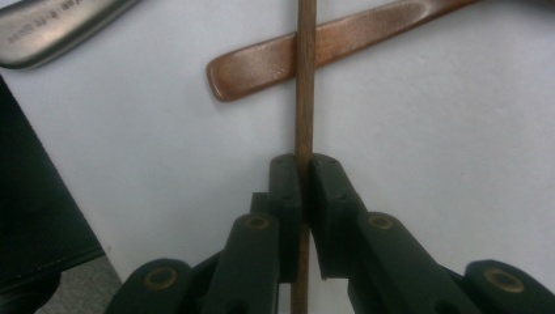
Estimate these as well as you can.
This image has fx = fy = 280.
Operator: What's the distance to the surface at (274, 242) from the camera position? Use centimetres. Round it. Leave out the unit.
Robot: 6
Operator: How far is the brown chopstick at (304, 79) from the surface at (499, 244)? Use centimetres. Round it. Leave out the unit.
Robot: 11
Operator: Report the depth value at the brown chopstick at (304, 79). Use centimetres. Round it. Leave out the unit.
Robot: 10
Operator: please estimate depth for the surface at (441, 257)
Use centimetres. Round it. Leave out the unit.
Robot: 12
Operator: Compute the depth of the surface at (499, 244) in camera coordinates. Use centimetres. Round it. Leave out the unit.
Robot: 12
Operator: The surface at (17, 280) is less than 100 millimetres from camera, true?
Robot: no
